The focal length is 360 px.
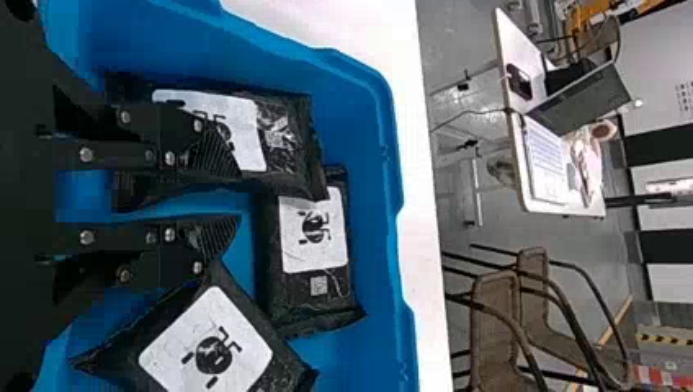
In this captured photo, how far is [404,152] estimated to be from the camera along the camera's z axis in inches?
17.90

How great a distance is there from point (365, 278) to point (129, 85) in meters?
0.226

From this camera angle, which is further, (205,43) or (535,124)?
(535,124)

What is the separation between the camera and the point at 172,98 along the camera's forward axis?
0.223m

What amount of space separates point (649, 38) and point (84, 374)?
825.0 cm

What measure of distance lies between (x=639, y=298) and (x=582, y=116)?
22.703 ft

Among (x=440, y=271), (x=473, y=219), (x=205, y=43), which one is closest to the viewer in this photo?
(x=205, y=43)

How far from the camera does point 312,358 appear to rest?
1.010ft

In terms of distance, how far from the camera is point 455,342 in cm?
189.6

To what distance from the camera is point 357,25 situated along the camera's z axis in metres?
0.418

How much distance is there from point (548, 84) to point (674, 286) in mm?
7135

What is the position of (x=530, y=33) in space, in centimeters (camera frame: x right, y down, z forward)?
(187.9, -169.4, 369.3)

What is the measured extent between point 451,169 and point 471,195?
0.864 feet

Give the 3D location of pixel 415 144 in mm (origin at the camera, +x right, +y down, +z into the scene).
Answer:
(87, -67, 477)

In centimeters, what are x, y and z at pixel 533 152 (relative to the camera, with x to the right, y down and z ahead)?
(52.0, -12.0, 100.7)

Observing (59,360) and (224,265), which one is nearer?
(59,360)

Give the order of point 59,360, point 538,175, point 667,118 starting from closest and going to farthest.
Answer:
point 59,360
point 538,175
point 667,118

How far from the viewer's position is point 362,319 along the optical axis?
0.308 metres

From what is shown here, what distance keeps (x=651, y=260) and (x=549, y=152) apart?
7.111m

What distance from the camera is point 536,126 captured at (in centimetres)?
106.7

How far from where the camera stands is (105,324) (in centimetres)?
20.2

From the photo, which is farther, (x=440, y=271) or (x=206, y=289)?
(x=440, y=271)

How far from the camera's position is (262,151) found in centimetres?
25.0
